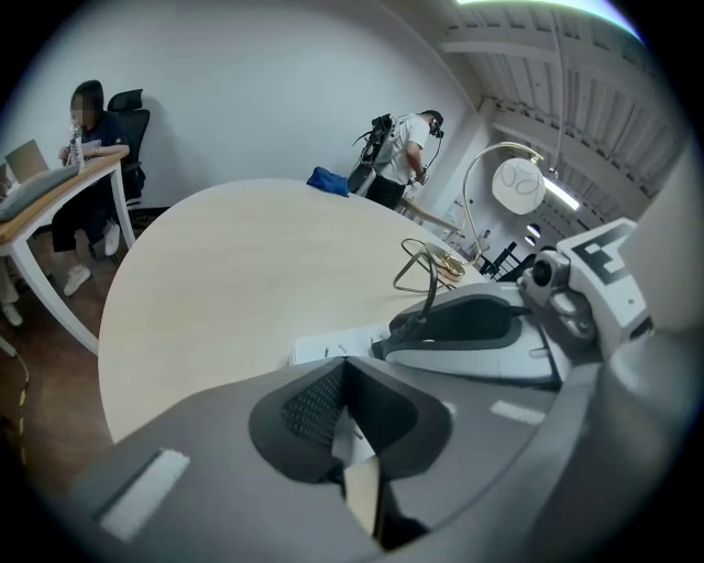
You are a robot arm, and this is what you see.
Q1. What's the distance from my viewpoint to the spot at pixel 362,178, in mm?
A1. 1226 mm.

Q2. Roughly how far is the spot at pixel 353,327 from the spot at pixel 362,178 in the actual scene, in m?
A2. 1.370 m.

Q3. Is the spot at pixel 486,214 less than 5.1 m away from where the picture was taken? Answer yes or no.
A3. Yes.

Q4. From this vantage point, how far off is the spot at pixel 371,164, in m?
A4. 1.152 m.

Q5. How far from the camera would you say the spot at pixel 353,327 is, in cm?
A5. 17.5 cm.

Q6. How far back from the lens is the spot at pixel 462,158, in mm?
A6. 1778 mm.

